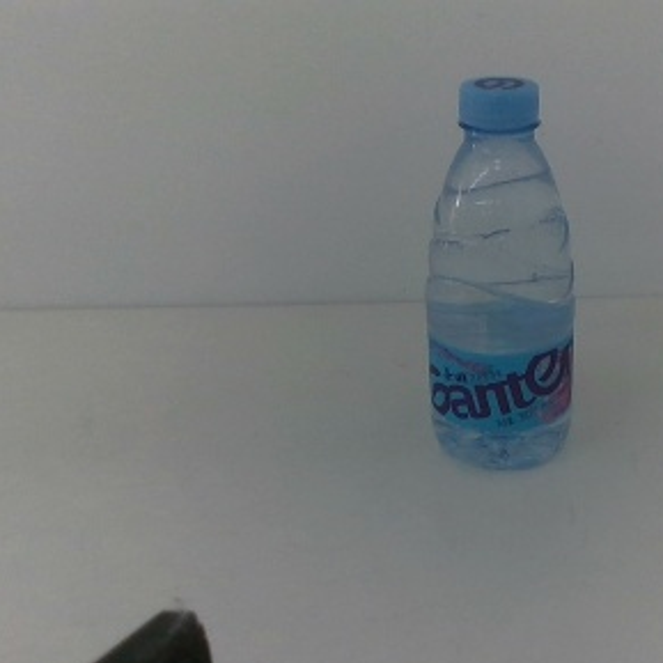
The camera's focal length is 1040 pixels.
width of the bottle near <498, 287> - 0.06 metres.
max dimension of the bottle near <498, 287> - 0.16 metres.
